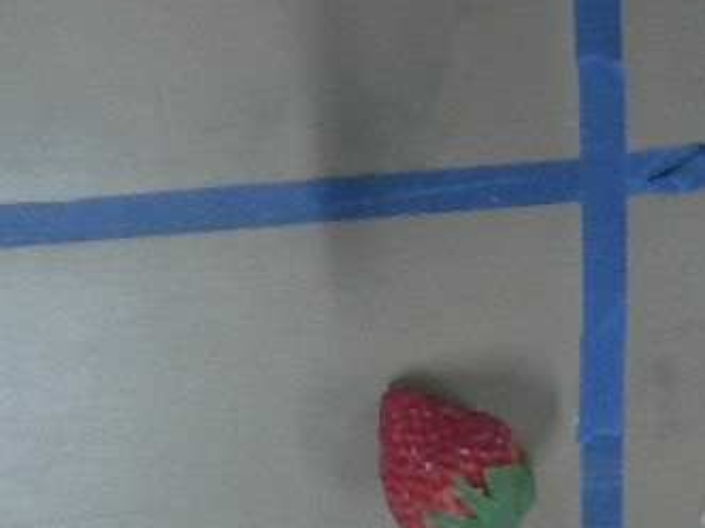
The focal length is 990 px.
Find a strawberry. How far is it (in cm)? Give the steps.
Location: (456, 469)
Endpoints: (382, 460), (528, 507)
Size in the image = √((528 - 382)² + (507 - 460)²) = 153 px
Physical size ≈ 3.2 cm
Distance = focal length × physical size / size in the image = 990 × 3.2 / 153 = 20.7 cm
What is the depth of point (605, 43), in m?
0.212
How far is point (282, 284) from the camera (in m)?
0.223
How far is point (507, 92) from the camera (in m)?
0.214
